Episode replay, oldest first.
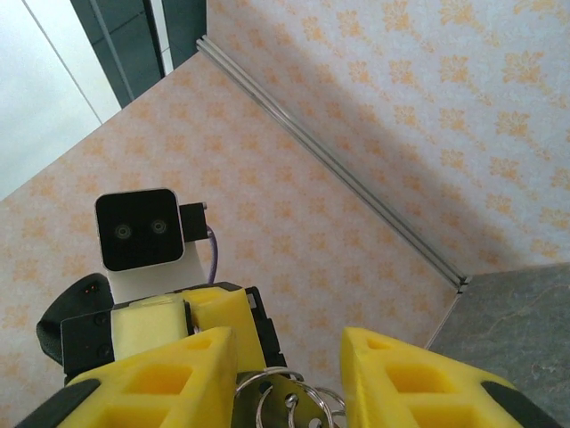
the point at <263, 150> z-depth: 919 millimetres
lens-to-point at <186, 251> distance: 201 millimetres
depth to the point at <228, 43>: 895 millimetres
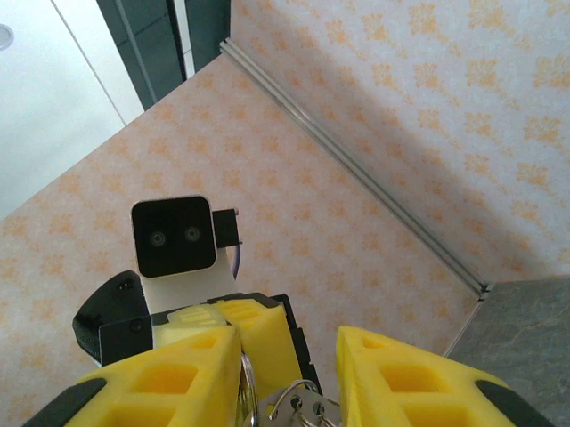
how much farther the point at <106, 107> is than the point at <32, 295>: 1740 millimetres
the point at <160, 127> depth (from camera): 881 millimetres
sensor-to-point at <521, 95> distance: 506 millimetres
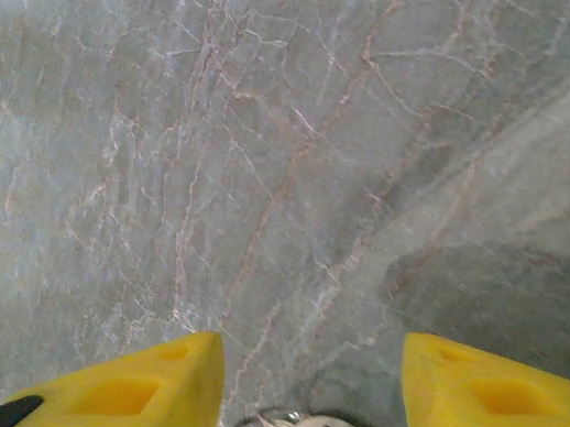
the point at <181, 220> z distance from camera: 166 millimetres
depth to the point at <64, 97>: 222 millimetres
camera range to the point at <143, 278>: 186 millimetres
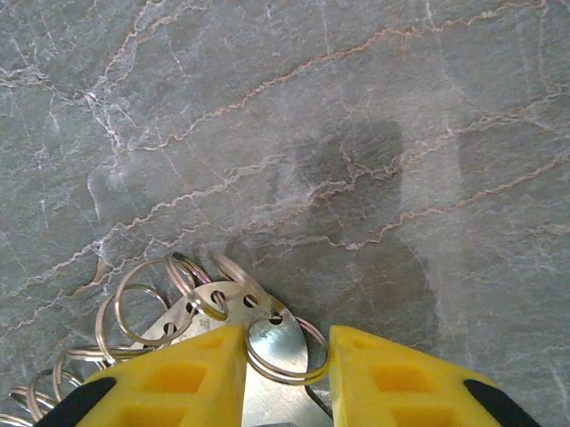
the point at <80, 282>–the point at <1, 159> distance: 45 millimetres
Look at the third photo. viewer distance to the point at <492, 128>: 90 millimetres
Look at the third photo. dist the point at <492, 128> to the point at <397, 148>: 23 millimetres
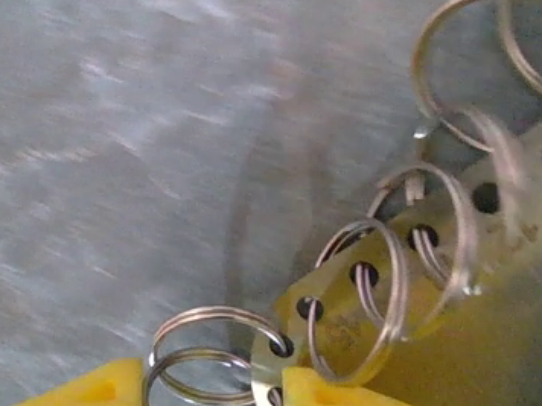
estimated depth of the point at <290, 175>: 91 millimetres
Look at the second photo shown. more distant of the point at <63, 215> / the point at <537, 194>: the point at <63, 215>
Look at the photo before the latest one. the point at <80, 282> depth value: 109 millimetres
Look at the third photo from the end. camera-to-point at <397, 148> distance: 105 millimetres
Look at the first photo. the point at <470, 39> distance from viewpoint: 488 millimetres
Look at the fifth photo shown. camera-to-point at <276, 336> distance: 91 millimetres
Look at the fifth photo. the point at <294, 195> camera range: 91 millimetres
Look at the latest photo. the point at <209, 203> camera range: 97 millimetres
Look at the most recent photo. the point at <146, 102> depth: 97 millimetres
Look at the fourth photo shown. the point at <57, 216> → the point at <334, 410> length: 99 millimetres
